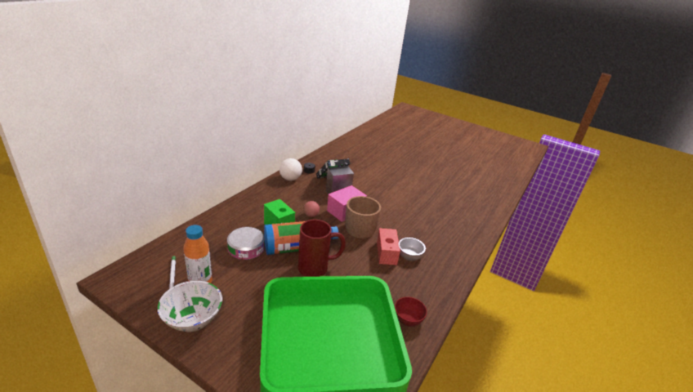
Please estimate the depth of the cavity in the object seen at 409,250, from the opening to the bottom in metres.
0.023 m
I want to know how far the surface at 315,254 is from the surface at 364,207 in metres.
0.263 m
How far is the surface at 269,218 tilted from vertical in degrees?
0°
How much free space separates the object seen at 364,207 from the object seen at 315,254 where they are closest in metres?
0.106 m
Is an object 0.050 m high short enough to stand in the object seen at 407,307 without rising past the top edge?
no
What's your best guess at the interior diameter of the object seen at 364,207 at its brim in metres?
0.078 m
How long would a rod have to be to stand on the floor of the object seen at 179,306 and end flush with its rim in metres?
0.041 m
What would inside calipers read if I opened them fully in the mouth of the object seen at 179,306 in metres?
0.106 m
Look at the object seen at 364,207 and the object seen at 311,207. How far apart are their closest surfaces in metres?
0.075 m
